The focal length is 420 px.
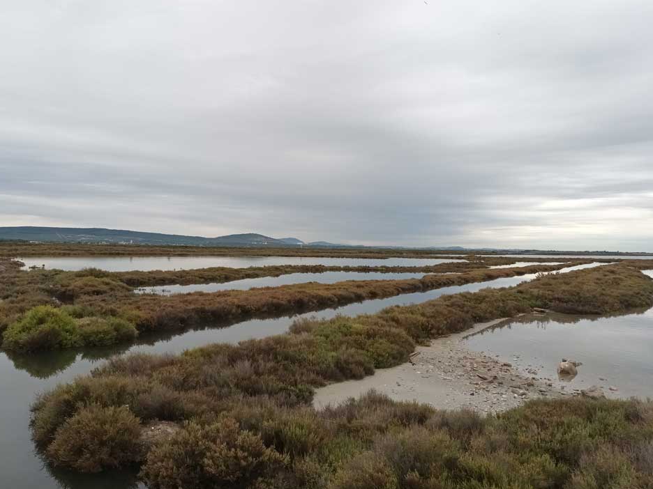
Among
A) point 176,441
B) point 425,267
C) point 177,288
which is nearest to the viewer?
point 176,441

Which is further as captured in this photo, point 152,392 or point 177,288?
point 177,288

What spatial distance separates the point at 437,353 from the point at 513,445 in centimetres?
949

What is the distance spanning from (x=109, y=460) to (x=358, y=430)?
167 inches

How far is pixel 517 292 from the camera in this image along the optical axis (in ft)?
103

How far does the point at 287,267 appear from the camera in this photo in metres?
56.4

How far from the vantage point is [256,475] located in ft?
20.2

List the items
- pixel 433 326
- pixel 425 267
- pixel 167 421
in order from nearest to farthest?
1. pixel 167 421
2. pixel 433 326
3. pixel 425 267

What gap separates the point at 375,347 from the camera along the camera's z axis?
46.6ft

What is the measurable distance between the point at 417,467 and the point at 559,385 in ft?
30.4

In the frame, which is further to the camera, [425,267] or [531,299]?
[425,267]

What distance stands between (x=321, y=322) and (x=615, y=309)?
22.3 m

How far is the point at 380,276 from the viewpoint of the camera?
5128 centimetres

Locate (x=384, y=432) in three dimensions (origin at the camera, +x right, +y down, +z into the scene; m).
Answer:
(0.98, 3.31, 7.40)

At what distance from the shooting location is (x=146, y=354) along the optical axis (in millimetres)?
11597

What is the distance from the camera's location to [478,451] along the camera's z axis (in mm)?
6144

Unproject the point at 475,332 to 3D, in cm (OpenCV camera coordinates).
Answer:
(706, 429, 2070)

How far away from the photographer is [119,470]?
6.67 metres

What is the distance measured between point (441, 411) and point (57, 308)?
16370 millimetres

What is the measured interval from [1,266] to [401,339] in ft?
151

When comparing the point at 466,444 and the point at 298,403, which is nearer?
the point at 466,444

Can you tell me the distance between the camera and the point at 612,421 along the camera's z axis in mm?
7437

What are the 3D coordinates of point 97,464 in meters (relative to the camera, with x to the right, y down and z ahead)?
(-3.78, 3.64, 6.55)
